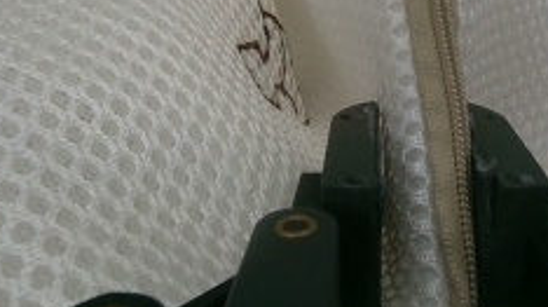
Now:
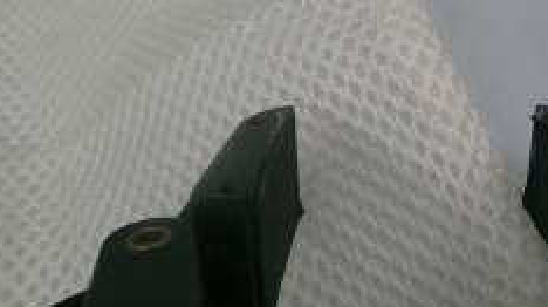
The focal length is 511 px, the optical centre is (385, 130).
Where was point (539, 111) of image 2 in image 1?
on the gripper
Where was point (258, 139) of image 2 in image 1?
on the gripper
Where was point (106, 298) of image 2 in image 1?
on the gripper
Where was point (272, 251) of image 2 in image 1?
on the gripper
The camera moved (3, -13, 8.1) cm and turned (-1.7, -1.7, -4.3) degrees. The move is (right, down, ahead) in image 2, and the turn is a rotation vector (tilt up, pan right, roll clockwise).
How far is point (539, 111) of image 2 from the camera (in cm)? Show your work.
Same point in image 1: it moves with the camera, so can't triangulate
Depth by eye: about 9.5 cm
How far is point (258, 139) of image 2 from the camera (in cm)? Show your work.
Same point in image 1: it moves with the camera, so can't triangulate
Depth by eye: about 8.8 cm
